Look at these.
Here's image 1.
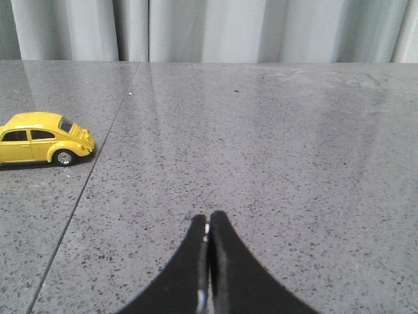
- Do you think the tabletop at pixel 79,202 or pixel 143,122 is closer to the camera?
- The tabletop at pixel 79,202.
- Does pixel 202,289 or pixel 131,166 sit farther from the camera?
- Pixel 131,166.
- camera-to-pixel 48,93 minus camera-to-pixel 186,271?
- 38.0 cm.
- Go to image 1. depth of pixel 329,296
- 17.6 cm.
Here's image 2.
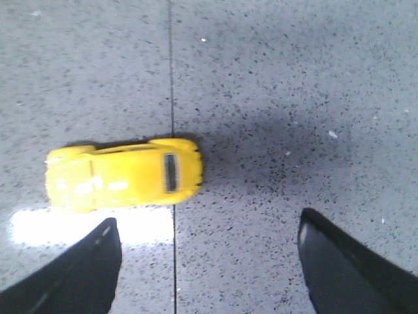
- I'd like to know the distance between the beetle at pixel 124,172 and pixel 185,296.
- 10.7 cm.
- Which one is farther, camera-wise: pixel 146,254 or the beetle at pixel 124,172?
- Pixel 146,254.
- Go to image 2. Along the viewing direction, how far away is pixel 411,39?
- 24.9 cm.
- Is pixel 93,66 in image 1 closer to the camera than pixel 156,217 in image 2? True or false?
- False.
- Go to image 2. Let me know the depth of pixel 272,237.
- 24.3 cm.
